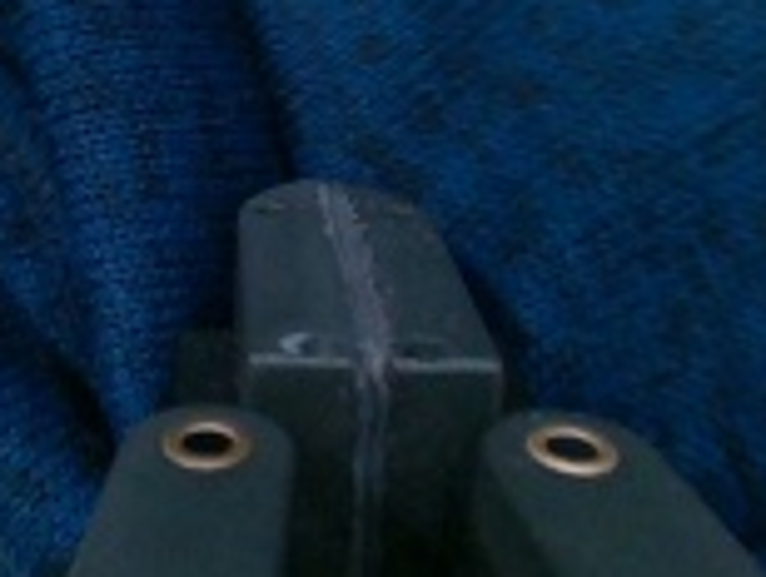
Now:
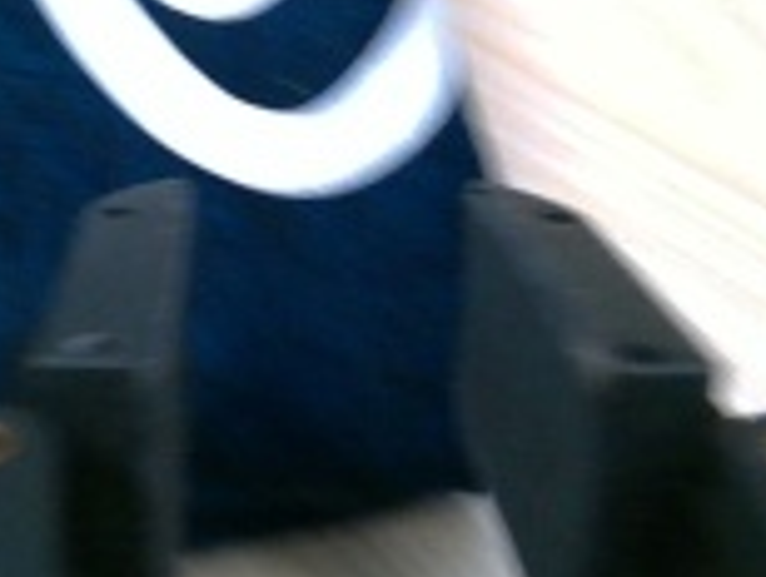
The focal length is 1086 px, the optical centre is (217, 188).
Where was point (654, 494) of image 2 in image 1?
on the gripper
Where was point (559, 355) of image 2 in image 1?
on the gripper
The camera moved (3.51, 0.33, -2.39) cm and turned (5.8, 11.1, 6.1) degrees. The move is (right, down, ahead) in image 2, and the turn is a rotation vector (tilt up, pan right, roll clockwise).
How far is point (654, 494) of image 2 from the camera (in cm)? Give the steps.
Match in image 1: it moves with the camera, so can't triangulate
Depth by eye ≈ 7.2 cm
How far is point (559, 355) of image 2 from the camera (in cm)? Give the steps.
Match in image 1: it moves with the camera, so can't triangulate
Depth by eye ≈ 7.6 cm
